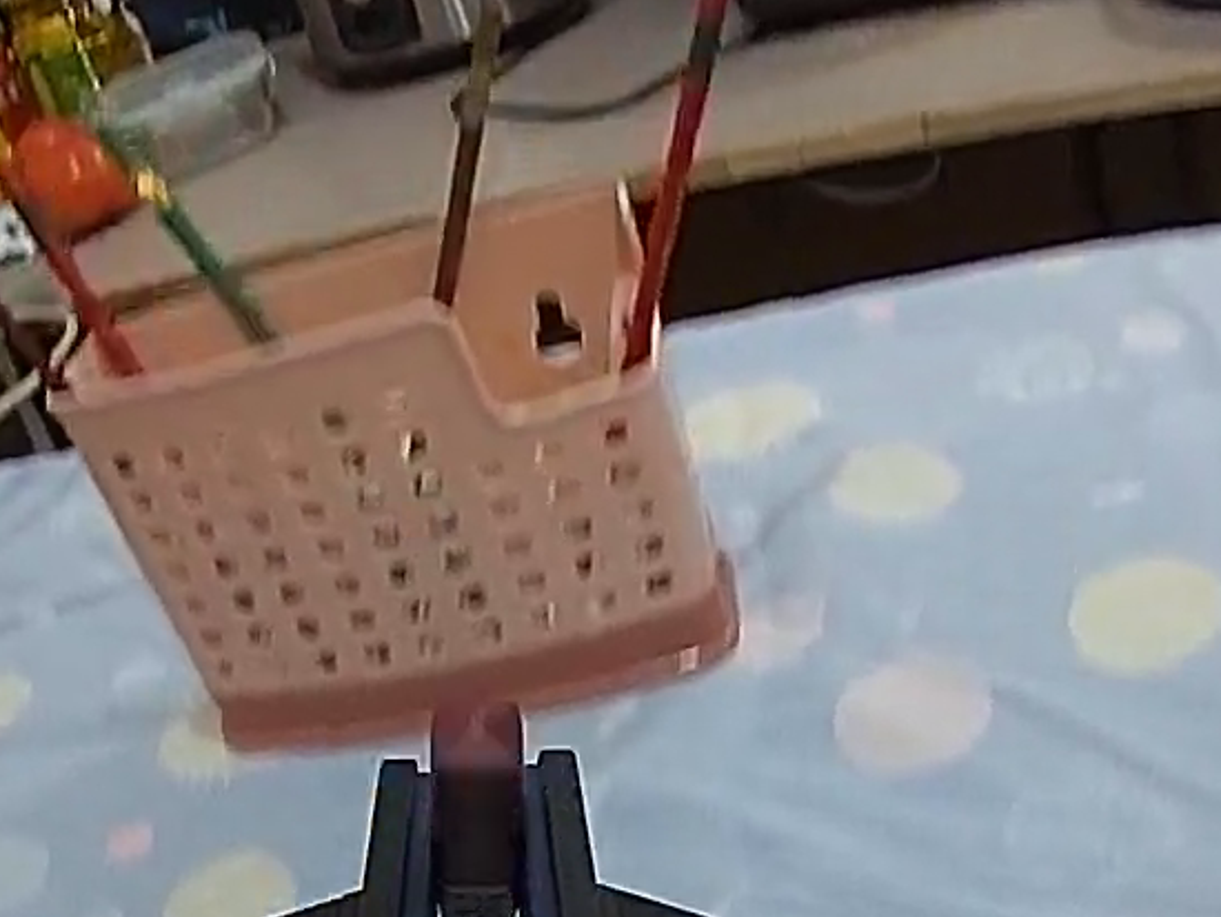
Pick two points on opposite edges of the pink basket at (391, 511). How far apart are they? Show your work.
True size: about 18.1 cm
Opposite edges: (138, 561), (676, 416)
Size in the image = sqrt((676 - 138)^2 + (561 - 416)^2) = 557 px
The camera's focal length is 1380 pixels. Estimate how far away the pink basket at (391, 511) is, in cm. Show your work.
Distance = focal length * true size / size in the image = 1380 * 18.1 / 557 = 44.8 cm
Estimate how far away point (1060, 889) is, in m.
0.316
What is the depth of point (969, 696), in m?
0.384
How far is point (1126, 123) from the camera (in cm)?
80.4
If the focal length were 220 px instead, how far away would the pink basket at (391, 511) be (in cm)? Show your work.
Distance = focal length * true size / size in the image = 220 * 18.1 / 557 = 7.1 cm
